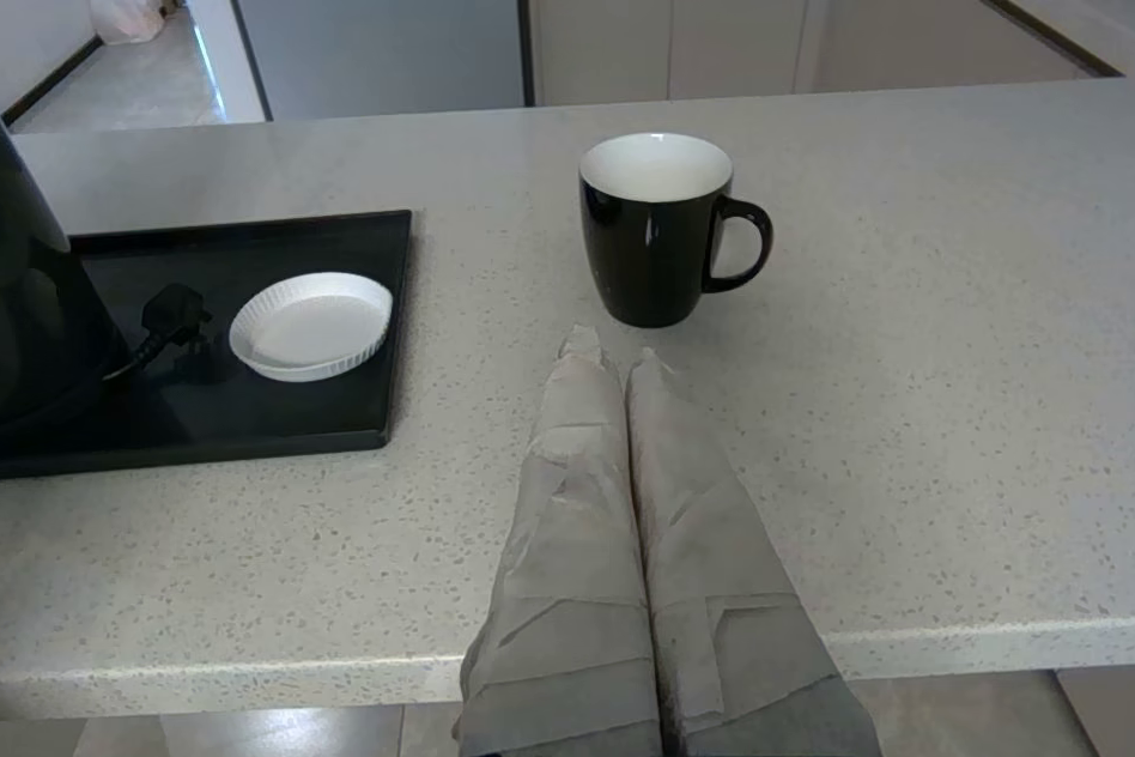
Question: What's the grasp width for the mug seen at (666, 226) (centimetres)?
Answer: 9.3

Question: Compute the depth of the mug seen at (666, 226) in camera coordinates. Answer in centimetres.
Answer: 42.5

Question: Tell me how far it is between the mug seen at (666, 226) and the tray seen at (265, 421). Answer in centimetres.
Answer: 24.7

